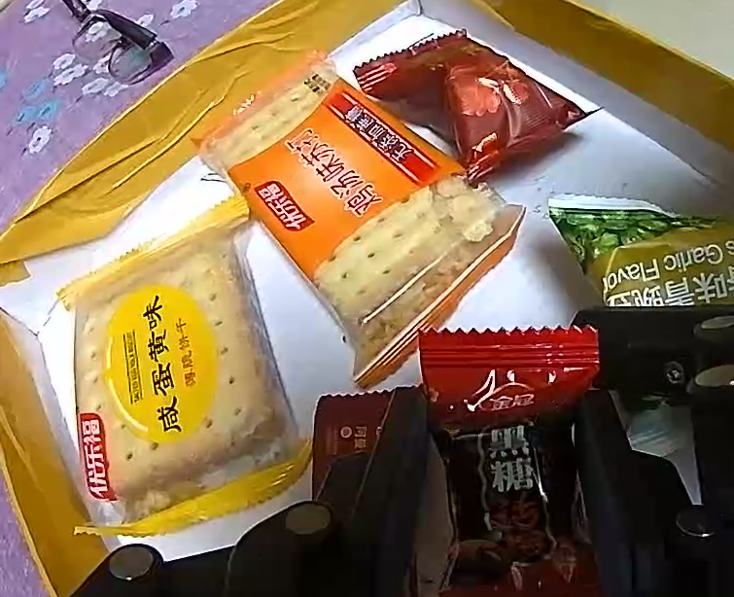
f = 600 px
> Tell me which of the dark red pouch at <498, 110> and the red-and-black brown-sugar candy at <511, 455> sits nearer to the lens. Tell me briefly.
The red-and-black brown-sugar candy is the nearer one.
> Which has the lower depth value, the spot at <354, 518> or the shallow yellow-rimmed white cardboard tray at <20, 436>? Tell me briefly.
The spot at <354, 518>.
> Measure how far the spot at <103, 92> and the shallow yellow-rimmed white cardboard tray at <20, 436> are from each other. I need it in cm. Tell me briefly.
Estimated: 21.0 centimetres.
